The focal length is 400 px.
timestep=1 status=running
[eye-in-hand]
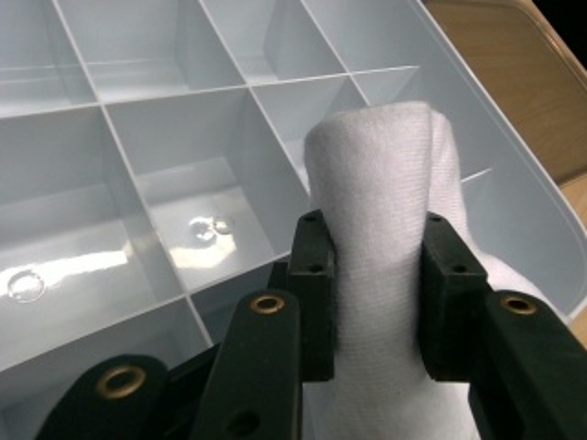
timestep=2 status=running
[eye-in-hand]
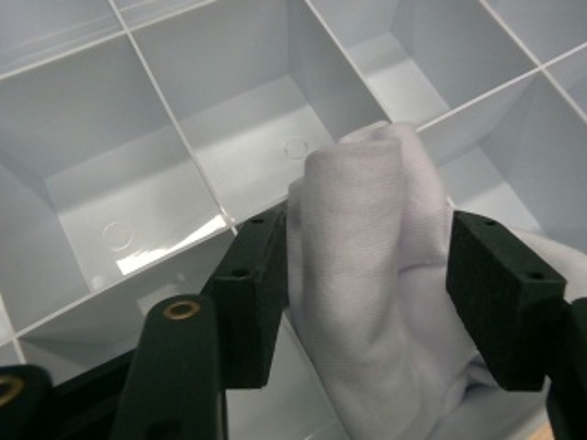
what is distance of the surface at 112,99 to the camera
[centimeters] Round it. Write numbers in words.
twenty-four centimetres

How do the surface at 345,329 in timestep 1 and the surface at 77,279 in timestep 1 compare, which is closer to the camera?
the surface at 345,329 in timestep 1

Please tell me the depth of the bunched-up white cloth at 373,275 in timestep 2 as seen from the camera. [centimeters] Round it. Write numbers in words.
thirteen centimetres

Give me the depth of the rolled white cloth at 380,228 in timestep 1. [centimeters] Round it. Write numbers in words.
nine centimetres

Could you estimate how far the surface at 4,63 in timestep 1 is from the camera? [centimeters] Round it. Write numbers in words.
twenty-five centimetres

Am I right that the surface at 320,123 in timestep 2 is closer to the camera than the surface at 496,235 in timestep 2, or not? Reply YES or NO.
NO

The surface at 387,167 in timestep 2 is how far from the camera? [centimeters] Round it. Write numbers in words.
twelve centimetres

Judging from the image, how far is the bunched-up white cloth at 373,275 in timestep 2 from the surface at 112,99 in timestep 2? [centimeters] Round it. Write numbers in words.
nineteen centimetres

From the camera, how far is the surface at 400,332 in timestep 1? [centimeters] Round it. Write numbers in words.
nine centimetres

